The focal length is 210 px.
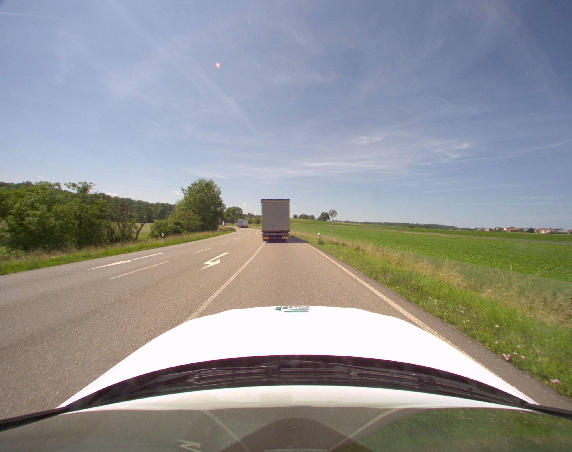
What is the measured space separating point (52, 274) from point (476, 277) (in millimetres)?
17847

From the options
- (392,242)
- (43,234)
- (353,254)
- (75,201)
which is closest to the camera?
(353,254)

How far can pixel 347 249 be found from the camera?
13.0 m

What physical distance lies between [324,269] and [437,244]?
40.5 m

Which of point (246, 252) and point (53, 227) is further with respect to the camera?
point (53, 227)

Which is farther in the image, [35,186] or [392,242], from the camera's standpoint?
[392,242]

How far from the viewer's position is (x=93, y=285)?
554 cm

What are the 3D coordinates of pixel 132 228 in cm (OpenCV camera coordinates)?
(-1905, 47, 2595)

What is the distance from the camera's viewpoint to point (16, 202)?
15.3 metres

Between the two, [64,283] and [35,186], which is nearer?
[64,283]

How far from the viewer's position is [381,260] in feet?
30.4

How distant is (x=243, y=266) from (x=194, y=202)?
50.5m

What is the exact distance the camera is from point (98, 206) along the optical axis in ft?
67.3

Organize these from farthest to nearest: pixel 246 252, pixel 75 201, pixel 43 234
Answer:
pixel 75 201 > pixel 43 234 > pixel 246 252

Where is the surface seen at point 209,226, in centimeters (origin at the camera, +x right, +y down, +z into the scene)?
(-2057, 43, 5490)

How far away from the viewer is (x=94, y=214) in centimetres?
1828

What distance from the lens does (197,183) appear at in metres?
55.0

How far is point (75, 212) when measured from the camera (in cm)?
1733

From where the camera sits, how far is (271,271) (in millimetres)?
7471

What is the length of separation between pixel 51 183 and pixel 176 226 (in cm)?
1668

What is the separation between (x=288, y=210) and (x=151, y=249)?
34.5 feet

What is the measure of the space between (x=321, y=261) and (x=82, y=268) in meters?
9.17

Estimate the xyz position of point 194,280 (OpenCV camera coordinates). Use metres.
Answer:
(-2.73, 1.58, 6.14)
